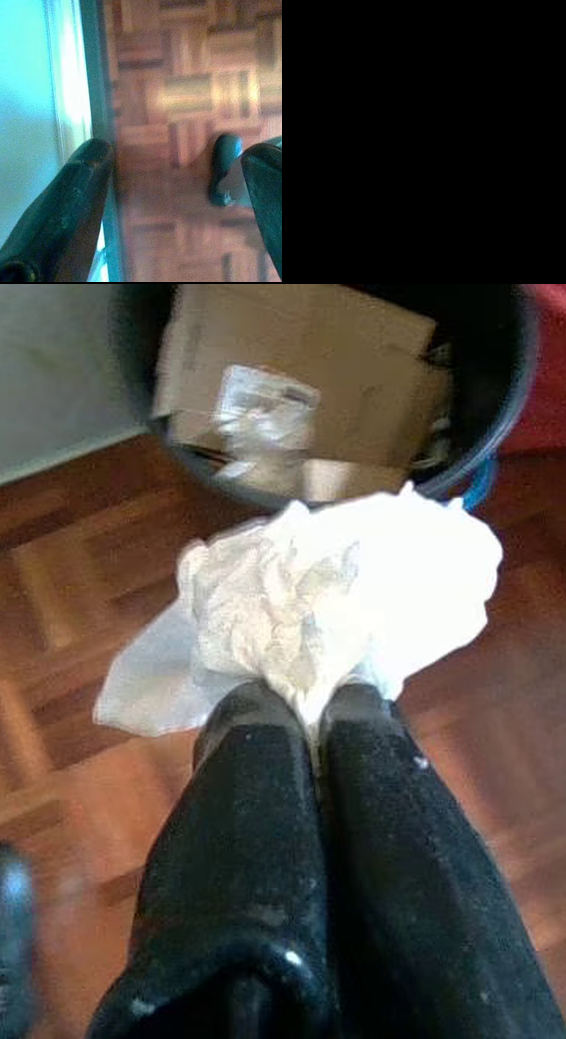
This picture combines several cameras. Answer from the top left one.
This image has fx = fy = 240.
Roughly how far is the spot at pixel (37, 204) from the spot at pixel (91, 163) in the actual scene? (Unit: metres)
Answer:
0.020m
checking depth order, the spot at pixel (56, 117) or the spot at pixel (37, 204) nearer the camera?
A. the spot at pixel (56, 117) B. the spot at pixel (37, 204)
Answer:
B
Which is closest to the camera between the spot at pixel (91, 163) and the spot at pixel (219, 232)?
A. the spot at pixel (219, 232) B. the spot at pixel (91, 163)
Answer:
B
Checking: how far is the spot at pixel (90, 122) from the spot at pixel (221, 44)?
A. 0.399m B. 0.760m
Answer:
A
